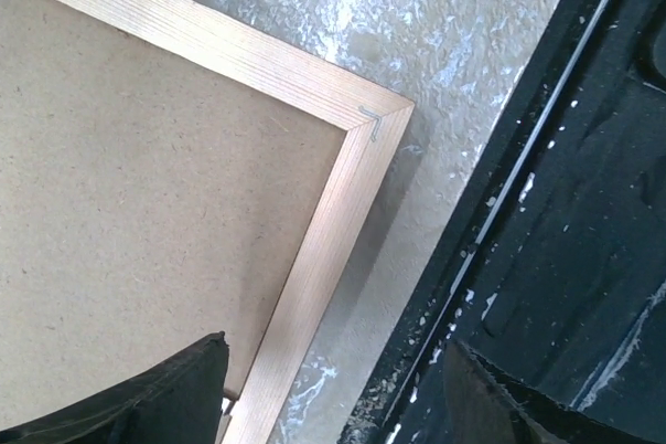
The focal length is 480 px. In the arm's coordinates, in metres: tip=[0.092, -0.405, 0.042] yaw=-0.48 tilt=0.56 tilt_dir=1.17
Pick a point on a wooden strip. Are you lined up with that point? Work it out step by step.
Wooden strip: pixel (183, 27)
Where the gripper would land: (342, 314)
Error right in the image ≈ -0.049 m
Error up in the image ≈ 0.095 m
Image right, in the arm's axes = (cos(yaw), sin(yaw)) = (cos(-0.48), sin(-0.48)) = (0.887, -0.462)
Image up, in the arm's axes = (-sin(yaw), cos(yaw)) = (0.462, 0.887)
Move = error right · image right + error up · image up = -0.049 · (0.887, -0.462) + 0.095 · (0.462, 0.887) = (0.000, 0.107) m
Target = tip + move = (0.092, -0.405) + (0.000, 0.107) = (0.092, -0.298) m
Length of the move = √(0.000² + 0.107²) = 0.107 m
Lined up (within 0.02 m)? 0.107 ≥ 0.02, so no
